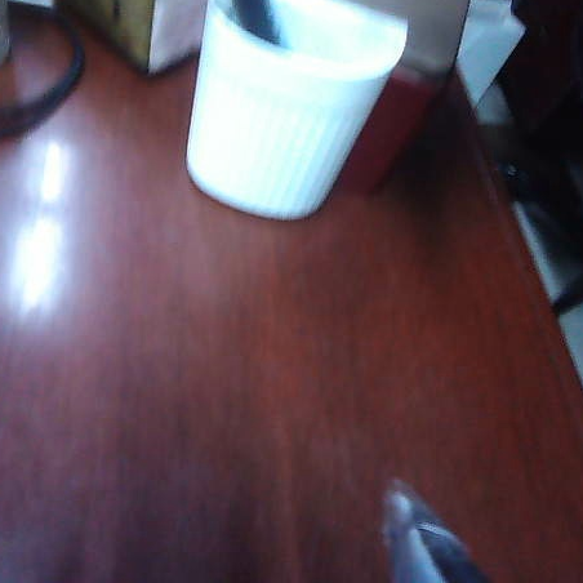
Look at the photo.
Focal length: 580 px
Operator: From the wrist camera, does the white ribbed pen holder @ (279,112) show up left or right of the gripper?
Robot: right
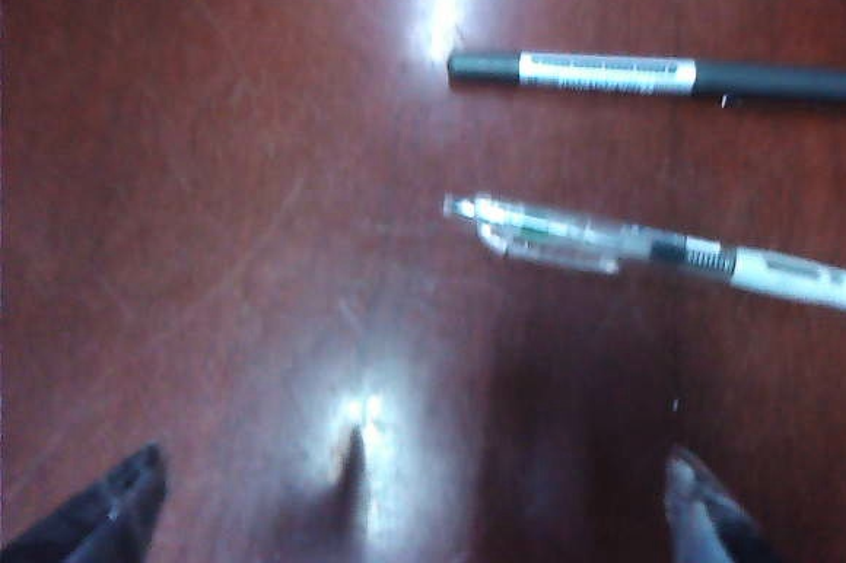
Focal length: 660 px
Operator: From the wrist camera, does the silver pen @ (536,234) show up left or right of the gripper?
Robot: right
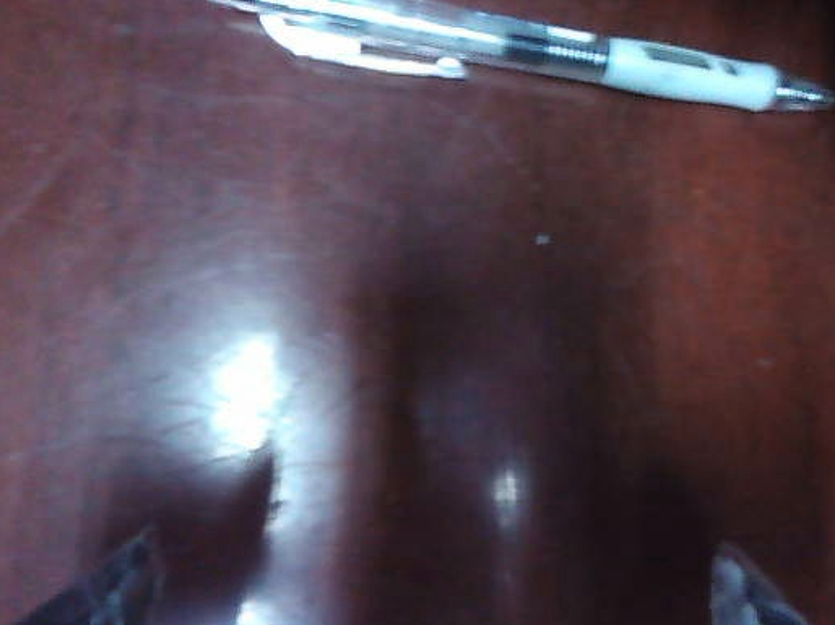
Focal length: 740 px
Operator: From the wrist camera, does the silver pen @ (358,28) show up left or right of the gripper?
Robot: left
